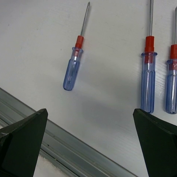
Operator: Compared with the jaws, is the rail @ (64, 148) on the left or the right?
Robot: left
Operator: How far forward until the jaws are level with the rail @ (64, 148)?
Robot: 26 mm
